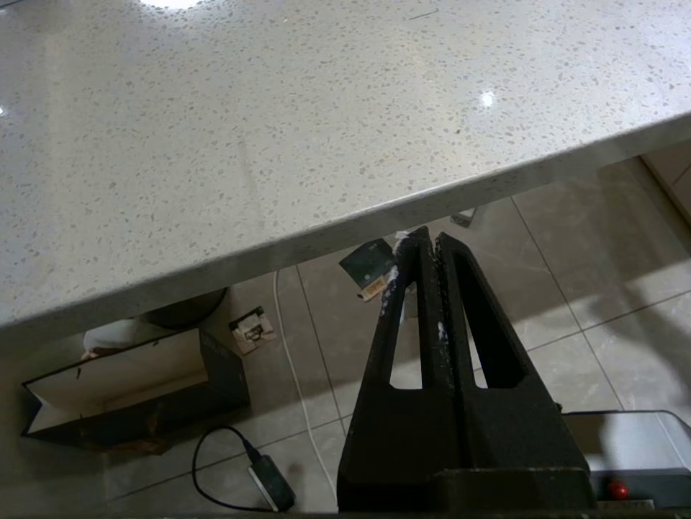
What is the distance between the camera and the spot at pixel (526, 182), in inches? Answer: 12.3 in.
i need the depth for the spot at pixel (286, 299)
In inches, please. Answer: 46.9 in.
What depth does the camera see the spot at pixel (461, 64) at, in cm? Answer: 32.9 cm.
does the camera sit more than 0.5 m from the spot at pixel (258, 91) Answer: No.
